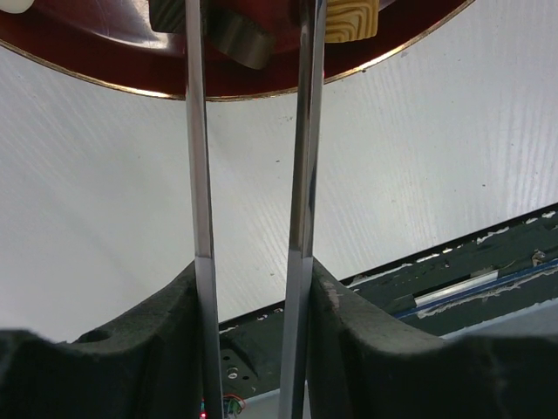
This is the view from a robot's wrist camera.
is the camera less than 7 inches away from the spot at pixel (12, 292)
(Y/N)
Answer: N.
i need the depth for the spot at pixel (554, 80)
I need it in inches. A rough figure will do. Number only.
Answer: 8
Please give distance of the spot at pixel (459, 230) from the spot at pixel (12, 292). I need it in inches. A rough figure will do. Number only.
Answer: 13
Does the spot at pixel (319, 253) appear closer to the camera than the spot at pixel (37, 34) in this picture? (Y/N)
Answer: N.
